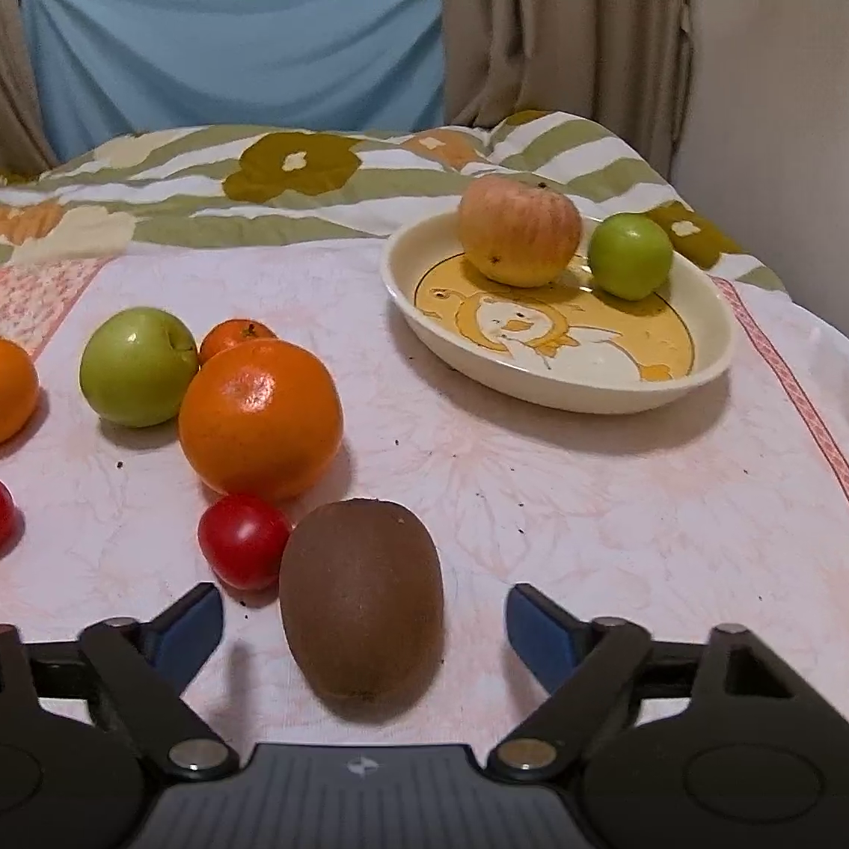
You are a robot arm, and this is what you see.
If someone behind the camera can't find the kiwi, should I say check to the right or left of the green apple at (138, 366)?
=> right
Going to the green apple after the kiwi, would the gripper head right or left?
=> left
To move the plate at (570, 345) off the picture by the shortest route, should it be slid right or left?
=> right
